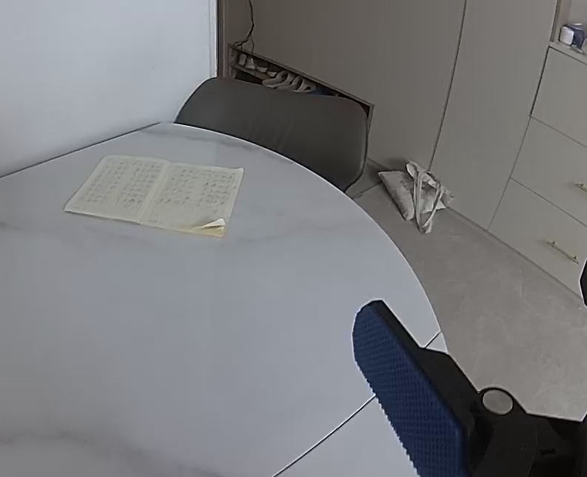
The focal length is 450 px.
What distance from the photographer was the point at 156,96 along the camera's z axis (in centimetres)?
102.5

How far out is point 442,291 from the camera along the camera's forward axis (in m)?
1.799

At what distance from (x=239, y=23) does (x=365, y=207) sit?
146.2 cm

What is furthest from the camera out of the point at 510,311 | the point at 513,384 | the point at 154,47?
the point at 510,311

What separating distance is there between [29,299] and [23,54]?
0.493 m

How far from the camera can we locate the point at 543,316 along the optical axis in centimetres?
173.7

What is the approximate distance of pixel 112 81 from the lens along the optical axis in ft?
2.985

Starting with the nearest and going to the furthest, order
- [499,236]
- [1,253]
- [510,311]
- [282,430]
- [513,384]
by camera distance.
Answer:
1. [282,430]
2. [1,253]
3. [513,384]
4. [510,311]
5. [499,236]

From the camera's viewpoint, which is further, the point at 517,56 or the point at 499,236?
the point at 499,236

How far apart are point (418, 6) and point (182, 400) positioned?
1.896 m

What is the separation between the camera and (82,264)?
2.194 feet

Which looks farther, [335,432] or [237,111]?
[237,111]

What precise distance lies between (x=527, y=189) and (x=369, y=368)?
6.562 feet

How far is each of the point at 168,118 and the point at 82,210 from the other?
1.401 feet

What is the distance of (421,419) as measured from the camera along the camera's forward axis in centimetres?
9.1

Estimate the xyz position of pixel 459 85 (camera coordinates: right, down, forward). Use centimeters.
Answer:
(76.9, -63.6, 184.2)

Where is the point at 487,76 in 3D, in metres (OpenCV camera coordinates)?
(0.865, -0.639, 1.727)

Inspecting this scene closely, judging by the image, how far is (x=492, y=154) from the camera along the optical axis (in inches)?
73.94

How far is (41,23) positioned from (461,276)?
178.1cm

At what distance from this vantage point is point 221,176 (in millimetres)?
898

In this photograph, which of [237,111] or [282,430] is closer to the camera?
[282,430]

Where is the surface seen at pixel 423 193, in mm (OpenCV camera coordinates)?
(636, -197, 2130)

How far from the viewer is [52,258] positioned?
2.198 feet
